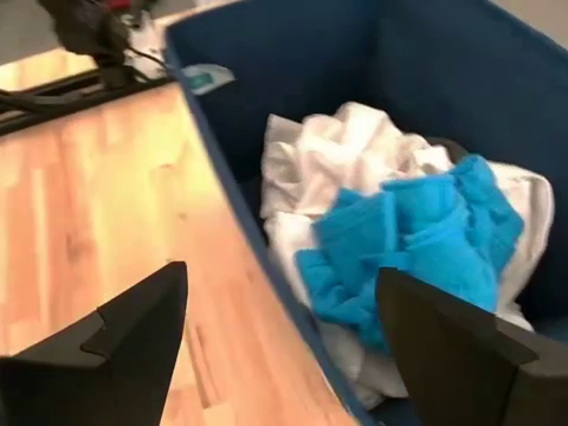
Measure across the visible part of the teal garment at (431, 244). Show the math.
Actual span ≈ 17.9 cm
Edge pixels: (309, 291), (515, 213)
Span in the image = √((515 − 309)² + (291 − 213)²) = 220 px
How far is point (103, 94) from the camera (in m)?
0.67
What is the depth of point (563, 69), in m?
0.31
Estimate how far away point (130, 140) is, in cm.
63.9
